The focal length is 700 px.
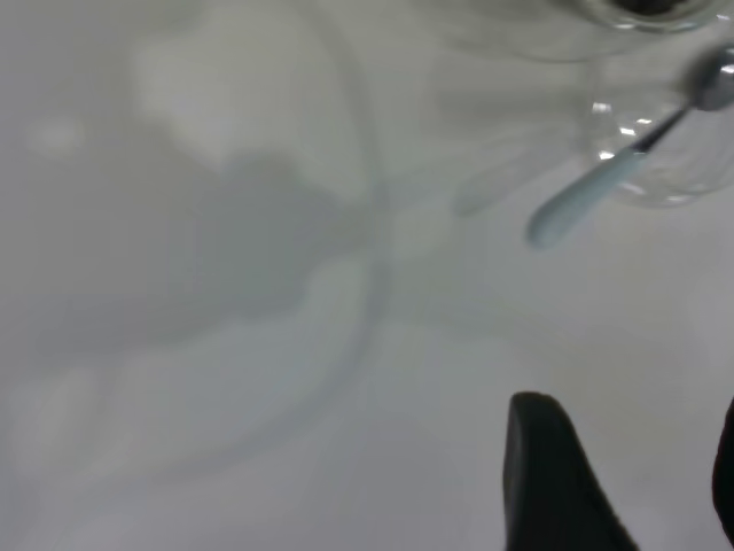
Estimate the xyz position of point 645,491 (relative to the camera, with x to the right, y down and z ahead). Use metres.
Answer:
(0.145, 0.112, 0.382)

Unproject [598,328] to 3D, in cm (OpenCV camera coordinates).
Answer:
(10.8, 2.2, 34.1)

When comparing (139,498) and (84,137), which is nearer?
(84,137)

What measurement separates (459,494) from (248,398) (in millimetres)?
118

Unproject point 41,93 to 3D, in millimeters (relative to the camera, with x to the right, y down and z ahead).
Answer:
(-109, -62, 232)

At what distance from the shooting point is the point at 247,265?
271mm

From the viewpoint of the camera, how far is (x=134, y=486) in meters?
0.28

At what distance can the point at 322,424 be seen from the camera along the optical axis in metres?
0.30

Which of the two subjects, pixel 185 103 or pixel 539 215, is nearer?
pixel 185 103

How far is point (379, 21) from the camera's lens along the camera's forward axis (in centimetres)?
26.6

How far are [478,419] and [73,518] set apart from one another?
0.575ft

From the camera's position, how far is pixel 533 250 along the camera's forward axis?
316 millimetres

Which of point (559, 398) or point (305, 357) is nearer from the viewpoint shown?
point (305, 357)

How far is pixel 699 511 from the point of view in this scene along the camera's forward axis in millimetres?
121

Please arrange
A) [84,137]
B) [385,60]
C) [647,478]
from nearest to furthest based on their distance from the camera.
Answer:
[84,137], [385,60], [647,478]

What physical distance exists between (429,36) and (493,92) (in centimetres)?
3.6

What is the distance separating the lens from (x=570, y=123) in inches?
12.02

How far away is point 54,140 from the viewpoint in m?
0.24

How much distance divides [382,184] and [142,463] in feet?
0.47

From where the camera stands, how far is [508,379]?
330 mm

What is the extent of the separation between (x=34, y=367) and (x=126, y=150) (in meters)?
0.08

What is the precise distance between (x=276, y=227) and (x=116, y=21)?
0.09 metres

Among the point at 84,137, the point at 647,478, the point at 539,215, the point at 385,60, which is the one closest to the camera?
the point at 84,137
